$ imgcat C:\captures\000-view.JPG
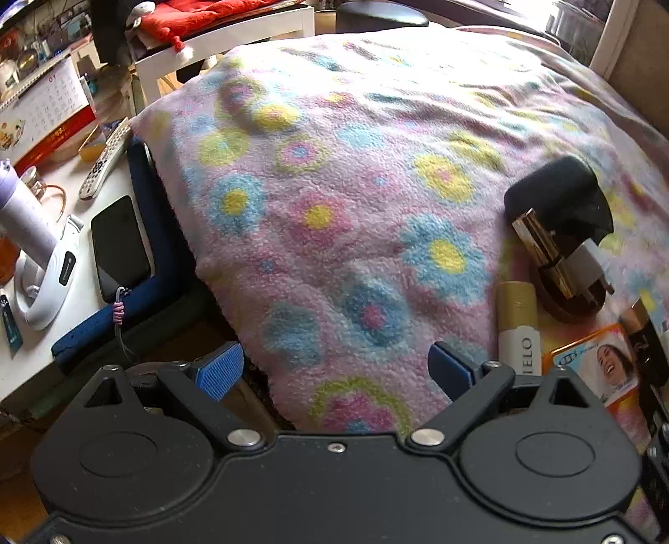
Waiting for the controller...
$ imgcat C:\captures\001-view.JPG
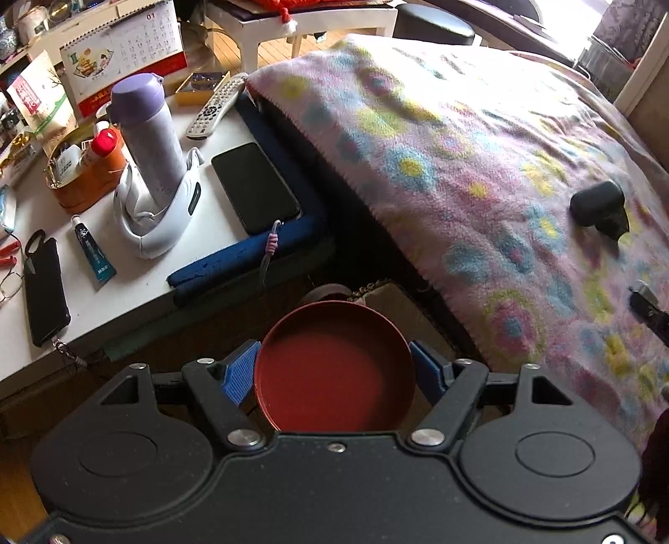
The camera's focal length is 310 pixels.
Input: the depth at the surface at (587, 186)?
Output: The surface at (587, 186) appears at a camera distance of 364 millimeters.
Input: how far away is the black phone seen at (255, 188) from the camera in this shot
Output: Seen from the camera, the black phone seen at (255, 188) lies at a depth of 401 millimeters.
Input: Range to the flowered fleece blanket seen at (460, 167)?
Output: From where the picture was taken, the flowered fleece blanket seen at (460, 167) is about 338 millimeters away.
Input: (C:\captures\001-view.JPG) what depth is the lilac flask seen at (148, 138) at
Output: The lilac flask seen at (148, 138) has a depth from the camera of 276 millimeters.
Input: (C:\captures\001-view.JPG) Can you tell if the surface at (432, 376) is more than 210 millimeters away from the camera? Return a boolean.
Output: False
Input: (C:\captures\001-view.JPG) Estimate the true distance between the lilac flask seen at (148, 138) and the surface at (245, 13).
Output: In the real scene, the lilac flask seen at (148, 138) and the surface at (245, 13) are separated by 479 millimeters, point to point.
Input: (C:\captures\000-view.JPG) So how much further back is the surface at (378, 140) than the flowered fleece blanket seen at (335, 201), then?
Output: The difference in camera distance, the surface at (378, 140) minus the flowered fleece blanket seen at (335, 201), is 36 millimeters.
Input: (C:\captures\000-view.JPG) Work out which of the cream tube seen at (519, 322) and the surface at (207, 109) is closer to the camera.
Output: In the comparison between the cream tube seen at (519, 322) and the surface at (207, 109), the closer to the camera is the cream tube seen at (519, 322).
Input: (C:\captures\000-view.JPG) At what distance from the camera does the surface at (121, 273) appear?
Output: Measured from the camera, the surface at (121, 273) is 309 millimeters away.
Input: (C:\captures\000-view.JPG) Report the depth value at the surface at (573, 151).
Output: The surface at (573, 151) sits 281 millimeters from the camera.
